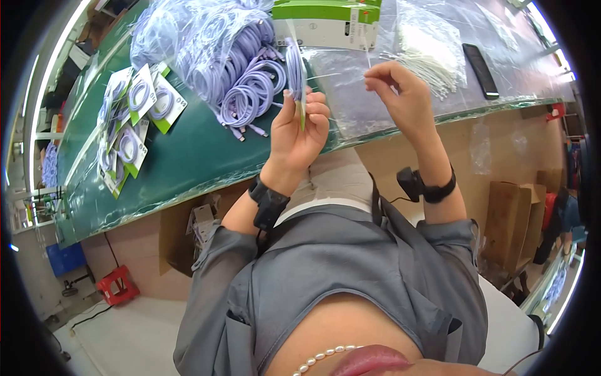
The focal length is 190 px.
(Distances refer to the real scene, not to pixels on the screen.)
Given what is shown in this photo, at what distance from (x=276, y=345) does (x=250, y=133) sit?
35.4 centimetres

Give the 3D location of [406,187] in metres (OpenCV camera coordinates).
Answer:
(0.189, 0.007, 0.301)

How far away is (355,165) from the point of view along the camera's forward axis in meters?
0.500

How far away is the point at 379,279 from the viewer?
191 mm

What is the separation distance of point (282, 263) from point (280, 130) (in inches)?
7.22

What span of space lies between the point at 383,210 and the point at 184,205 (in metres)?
0.929

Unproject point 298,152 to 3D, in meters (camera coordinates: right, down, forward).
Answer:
(-0.001, -0.046, 0.276)

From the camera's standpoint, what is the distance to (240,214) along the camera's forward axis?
325mm

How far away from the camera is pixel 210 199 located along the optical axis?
3.292ft

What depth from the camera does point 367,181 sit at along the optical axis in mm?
495

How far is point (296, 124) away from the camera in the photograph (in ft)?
0.900

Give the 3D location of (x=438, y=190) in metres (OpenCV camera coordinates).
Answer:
(0.217, 0.011, 0.243)

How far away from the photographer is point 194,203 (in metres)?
0.945

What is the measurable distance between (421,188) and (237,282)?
1.027ft

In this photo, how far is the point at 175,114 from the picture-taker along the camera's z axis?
0.379 meters

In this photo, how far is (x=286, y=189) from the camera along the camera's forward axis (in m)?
0.308
